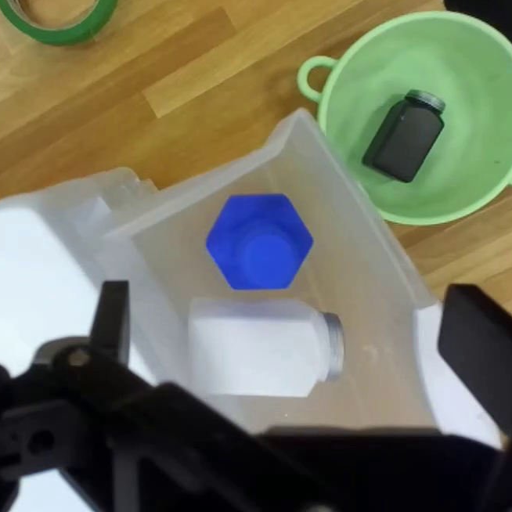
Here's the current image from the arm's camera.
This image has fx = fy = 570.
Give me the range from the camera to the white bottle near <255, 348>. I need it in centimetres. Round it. 24
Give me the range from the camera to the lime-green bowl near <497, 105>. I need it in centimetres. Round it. 45
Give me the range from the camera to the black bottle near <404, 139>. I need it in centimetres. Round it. 45
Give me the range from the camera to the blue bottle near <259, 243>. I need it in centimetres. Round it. 22
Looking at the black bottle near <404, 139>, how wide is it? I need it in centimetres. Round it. 4
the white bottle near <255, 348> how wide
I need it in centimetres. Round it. 4
